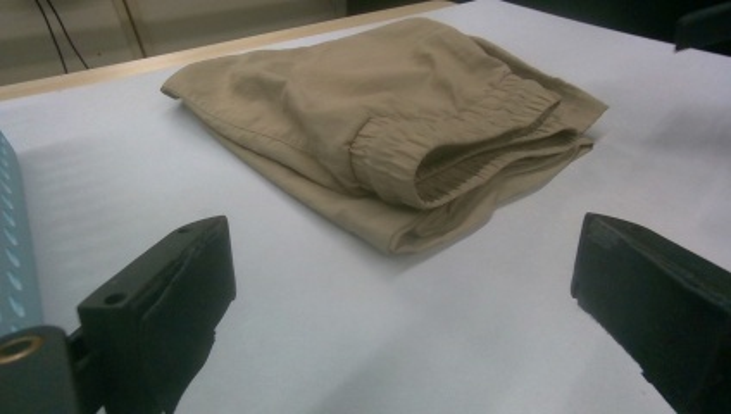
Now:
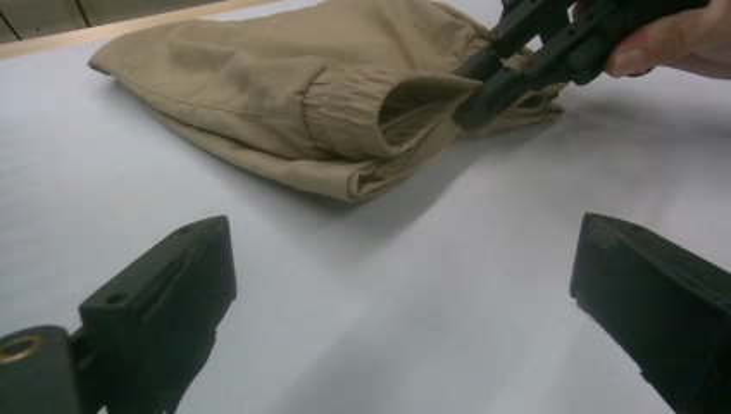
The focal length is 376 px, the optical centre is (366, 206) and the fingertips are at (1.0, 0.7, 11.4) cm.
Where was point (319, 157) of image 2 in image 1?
[363, 195]
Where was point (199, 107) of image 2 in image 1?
[260, 136]
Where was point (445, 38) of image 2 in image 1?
[483, 71]
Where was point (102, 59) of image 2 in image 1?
[174, 86]
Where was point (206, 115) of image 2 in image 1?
[267, 144]
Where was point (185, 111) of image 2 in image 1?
[246, 137]
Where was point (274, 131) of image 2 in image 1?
[326, 170]
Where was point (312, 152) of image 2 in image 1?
[358, 192]
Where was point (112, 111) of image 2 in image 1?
[179, 130]
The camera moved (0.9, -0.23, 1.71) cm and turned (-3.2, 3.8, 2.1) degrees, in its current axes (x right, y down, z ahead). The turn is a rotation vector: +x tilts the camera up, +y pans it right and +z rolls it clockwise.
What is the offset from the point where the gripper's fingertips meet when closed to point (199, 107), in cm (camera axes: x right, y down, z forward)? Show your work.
Same point in image 1: (260, 136)
Lens distortion: small, but the shift is too small to rely on once the turn is undone
Depth by eye ≈ 22.1 cm
Right of the camera = (x - centre x) · depth / focal length = (199 - 366) · 22.1 / 376 = -9.8 cm
Down from the camera = (y - centre y) · depth / focal length = (107 - 206) · 22.1 / 376 = -5.8 cm
From the fingertips = (right, down, depth) - fingertips = (-9.8, -5.8, 22.1) - (1.0, 0.7, 11.4) = (-10.8, -6.5, 10.7) cm
Between the fingers? no
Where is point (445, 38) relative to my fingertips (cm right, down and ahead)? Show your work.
Same point in image 1: (483, 71)
Lens distortion: small
Without the rotation = (483, 71) rotated by (3.2, -3.8, -2.1) degrees = (453, 46)
Disparity in x = 453 - 445 = 8 px, too small to triangulate
Depth by eye ≈ 26.6 cm
Right of the camera ≈ 5.7 cm
Down from the camera ≈ -12.0 cm
From the fingertips = (right, down, depth) - fingertips = (5.7, -12.0, 26.6) - (1.0, 0.7, 11.4) = (4.7, -12.7, 15.2) cm
Between the fingers? no
